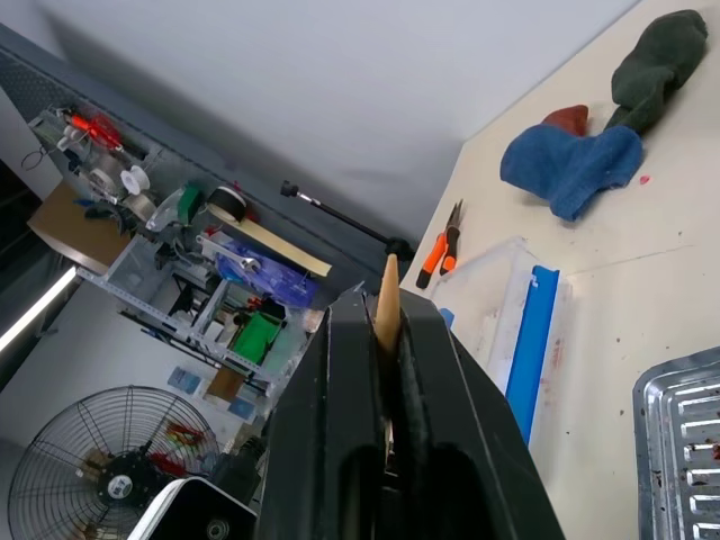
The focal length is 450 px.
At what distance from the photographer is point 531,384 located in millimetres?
310

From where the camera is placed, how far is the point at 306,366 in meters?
0.069

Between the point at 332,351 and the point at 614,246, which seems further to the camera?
the point at 614,246

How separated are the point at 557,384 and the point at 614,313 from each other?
0.232ft

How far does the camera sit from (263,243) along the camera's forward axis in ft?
4.243

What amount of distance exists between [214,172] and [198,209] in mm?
217

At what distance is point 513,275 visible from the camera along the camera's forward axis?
35.7 cm

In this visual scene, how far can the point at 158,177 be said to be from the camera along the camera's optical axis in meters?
1.308

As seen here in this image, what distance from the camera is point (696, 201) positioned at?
324 mm

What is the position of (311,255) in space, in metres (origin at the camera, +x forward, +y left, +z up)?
(1.329, 0.126, 0.044)

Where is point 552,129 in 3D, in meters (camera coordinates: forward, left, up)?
(0.474, -0.216, 0.152)

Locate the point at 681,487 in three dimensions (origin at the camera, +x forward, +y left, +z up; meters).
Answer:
(0.224, -0.168, -0.111)

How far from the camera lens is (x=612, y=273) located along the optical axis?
0.363m

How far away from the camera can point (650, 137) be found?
40.7 cm

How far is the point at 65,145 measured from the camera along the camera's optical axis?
47.75 inches

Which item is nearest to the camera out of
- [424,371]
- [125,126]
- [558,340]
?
[424,371]

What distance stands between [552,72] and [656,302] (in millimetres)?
528

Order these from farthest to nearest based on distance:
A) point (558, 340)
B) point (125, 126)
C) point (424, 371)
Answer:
point (125, 126) > point (558, 340) > point (424, 371)

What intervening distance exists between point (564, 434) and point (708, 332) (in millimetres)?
117

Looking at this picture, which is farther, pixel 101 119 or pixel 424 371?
pixel 101 119

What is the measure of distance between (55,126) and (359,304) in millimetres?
1447

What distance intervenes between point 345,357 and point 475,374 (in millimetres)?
21

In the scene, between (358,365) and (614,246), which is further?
(614,246)
